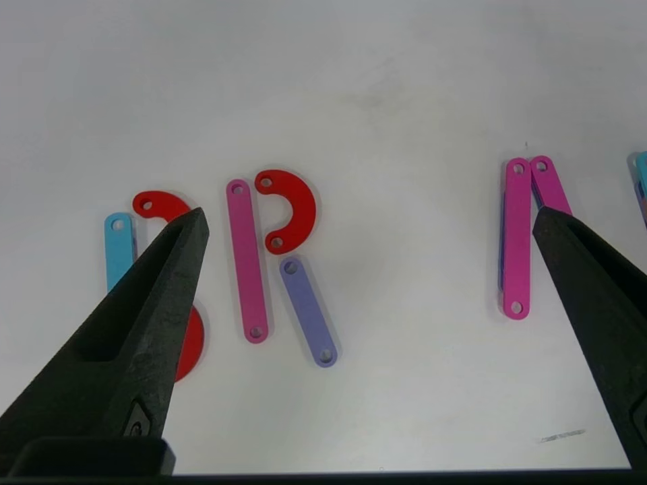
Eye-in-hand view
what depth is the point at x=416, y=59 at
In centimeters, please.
38 cm
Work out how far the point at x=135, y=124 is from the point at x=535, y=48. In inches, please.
14 in
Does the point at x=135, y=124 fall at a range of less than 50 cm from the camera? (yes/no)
yes
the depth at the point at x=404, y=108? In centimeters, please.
37 cm
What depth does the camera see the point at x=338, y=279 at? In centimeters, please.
34 cm
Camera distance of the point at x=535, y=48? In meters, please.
0.38 m
